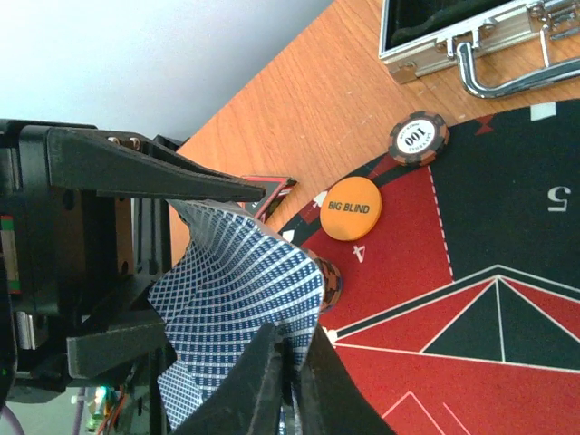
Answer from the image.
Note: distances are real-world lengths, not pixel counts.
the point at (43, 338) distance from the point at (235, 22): 401 millimeters
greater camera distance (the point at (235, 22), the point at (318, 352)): the point at (235, 22)
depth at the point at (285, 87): 366 millimeters
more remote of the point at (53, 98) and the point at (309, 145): the point at (53, 98)
